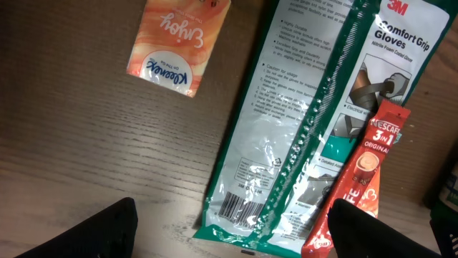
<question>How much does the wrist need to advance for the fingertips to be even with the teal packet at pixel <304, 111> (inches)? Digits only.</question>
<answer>4.1</answer>
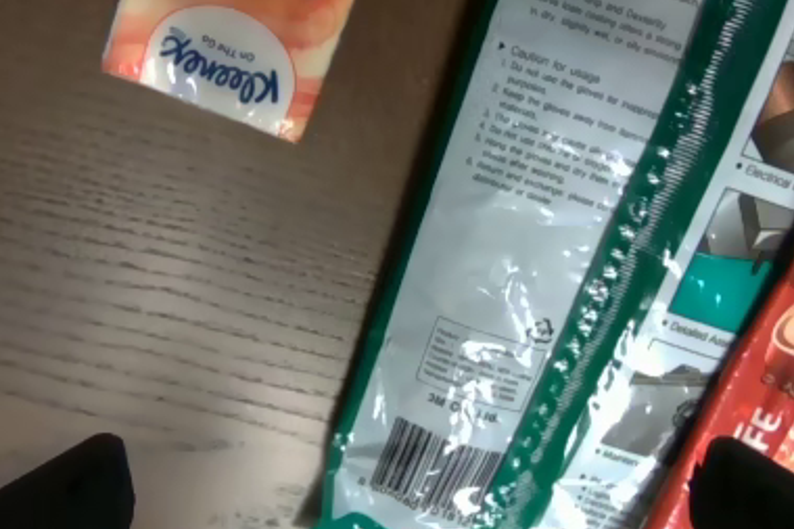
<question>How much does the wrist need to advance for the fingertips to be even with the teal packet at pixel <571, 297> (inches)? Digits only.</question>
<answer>3.9</answer>
